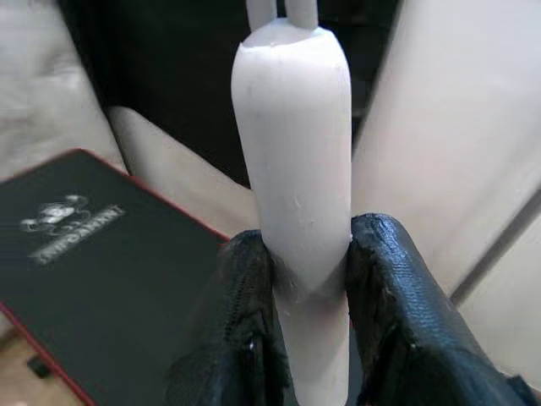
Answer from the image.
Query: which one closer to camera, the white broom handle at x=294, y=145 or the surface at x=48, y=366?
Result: white broom handle at x=294, y=145
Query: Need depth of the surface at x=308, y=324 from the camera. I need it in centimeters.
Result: 9.4
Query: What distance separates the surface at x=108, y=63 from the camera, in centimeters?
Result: 84.1
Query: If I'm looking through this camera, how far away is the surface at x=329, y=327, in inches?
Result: 3.8
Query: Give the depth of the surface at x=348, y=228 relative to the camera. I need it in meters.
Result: 0.081
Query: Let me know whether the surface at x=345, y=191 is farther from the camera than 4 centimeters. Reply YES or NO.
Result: YES
